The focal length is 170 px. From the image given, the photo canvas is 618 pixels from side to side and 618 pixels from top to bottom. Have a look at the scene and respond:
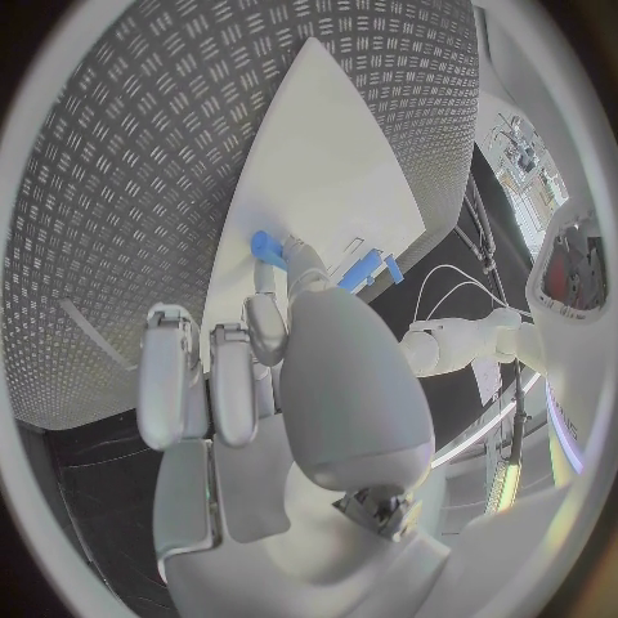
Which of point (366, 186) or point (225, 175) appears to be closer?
point (225, 175)

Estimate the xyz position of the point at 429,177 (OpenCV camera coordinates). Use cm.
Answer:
(15.0, -12.5, 15.3)

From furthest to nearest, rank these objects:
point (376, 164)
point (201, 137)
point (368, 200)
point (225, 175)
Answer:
point (368, 200)
point (376, 164)
point (225, 175)
point (201, 137)

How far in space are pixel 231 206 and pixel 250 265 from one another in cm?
5.2

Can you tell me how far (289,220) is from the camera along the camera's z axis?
0.116 m

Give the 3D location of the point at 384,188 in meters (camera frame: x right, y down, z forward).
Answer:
(0.073, -0.086, 0.133)

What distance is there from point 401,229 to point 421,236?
0.169m

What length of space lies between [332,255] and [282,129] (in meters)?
0.133

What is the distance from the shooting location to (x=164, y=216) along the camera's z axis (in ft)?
0.222

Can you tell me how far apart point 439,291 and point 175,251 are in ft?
2.959

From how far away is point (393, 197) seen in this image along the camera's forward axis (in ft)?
0.496

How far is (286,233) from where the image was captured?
125 mm

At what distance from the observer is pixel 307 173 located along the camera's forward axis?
9.0 centimetres

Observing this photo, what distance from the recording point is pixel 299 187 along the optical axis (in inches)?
3.78

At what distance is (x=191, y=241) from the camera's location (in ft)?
0.295

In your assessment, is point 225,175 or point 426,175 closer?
point 225,175

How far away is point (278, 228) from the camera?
117 mm

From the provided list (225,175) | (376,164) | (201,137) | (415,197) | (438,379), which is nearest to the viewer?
(201,137)

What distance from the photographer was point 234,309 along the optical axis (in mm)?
178

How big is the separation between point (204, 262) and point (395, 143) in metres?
0.159

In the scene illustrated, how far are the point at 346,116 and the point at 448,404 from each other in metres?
1.297

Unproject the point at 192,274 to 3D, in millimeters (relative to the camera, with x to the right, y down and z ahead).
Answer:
(-80, -20, 111)

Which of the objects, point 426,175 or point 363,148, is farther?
point 426,175
